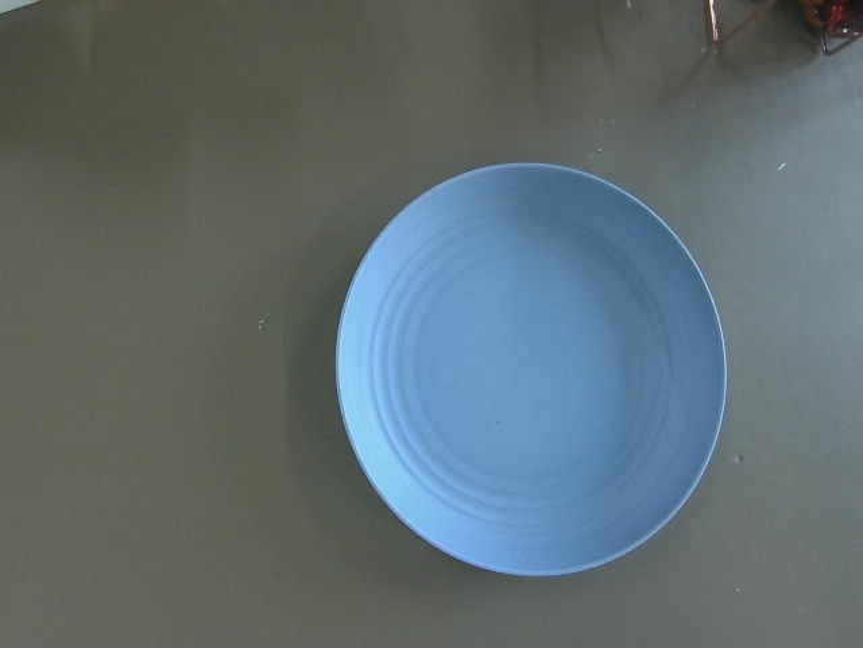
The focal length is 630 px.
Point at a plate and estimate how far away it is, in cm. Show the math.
Pixel: (530, 367)
Edges: (531, 164), (531, 575)
Apparent size = 575 - 164 = 411 px
Real size ≈ 22.5 cm
Distance from the camera = focal length · real size / apparent size = 630 · 22.5 / 411 = 34.5 cm
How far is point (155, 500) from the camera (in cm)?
32.2
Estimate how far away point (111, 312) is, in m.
0.33
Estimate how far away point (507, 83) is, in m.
0.39
